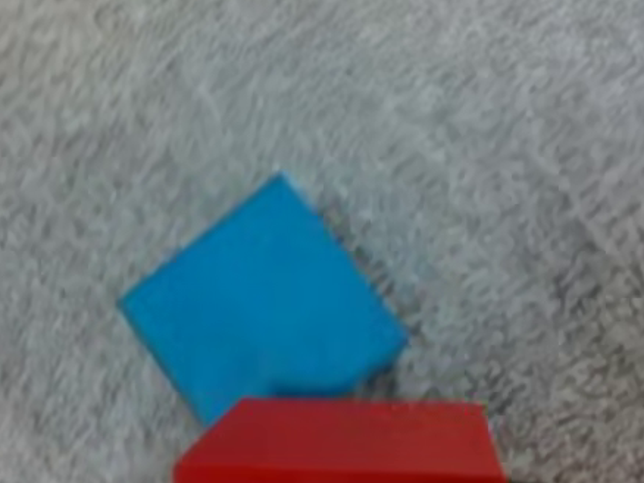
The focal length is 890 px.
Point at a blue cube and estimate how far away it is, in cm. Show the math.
Pixel: (262, 310)
Edges: (176, 387), (349, 258)
Span in pixels = √((349 - 176)² + (387 - 258)²) = 216 px
Physical span ≈ 4.1 cm
Depth = focal length × physical span / span in pixels = 890 × 4.1 / 216 = 16.9 cm
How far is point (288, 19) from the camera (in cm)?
21.2
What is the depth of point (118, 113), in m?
0.212
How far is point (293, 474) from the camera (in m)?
0.105
